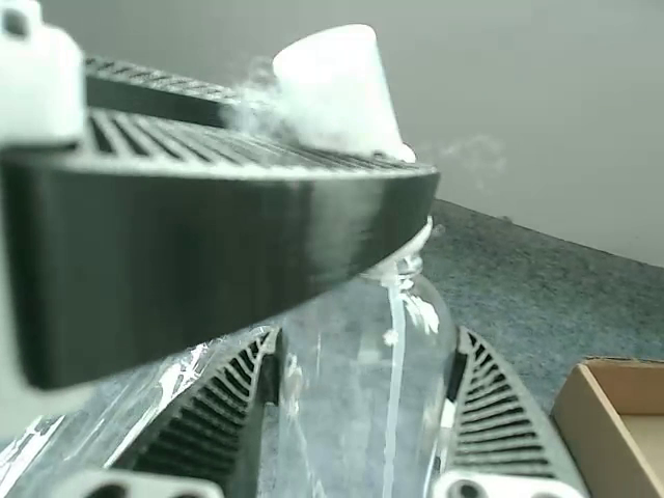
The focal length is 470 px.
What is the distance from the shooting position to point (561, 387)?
0.258 meters

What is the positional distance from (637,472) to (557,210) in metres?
0.276

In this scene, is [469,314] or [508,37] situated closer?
[469,314]

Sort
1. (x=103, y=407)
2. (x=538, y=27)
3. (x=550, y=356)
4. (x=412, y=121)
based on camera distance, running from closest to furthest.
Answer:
(x=103, y=407) → (x=550, y=356) → (x=538, y=27) → (x=412, y=121)

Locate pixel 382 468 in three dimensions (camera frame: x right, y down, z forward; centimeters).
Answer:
(1.0, 5.4, 11.6)

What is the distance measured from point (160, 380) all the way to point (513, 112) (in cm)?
34.7

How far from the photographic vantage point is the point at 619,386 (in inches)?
10.22

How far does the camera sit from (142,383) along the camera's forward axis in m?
0.246

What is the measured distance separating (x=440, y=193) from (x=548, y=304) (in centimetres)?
16.1

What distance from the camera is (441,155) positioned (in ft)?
1.477

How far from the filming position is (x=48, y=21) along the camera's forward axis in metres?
0.550

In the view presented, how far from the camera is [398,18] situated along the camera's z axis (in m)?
0.405

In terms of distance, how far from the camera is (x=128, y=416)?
229mm

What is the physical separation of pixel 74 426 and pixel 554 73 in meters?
0.407

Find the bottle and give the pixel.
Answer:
[359,425]

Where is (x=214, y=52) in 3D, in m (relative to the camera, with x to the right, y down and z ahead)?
(-0.135, -0.206, 0.490)

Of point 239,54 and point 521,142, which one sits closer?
point 521,142

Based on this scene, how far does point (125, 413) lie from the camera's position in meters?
0.230
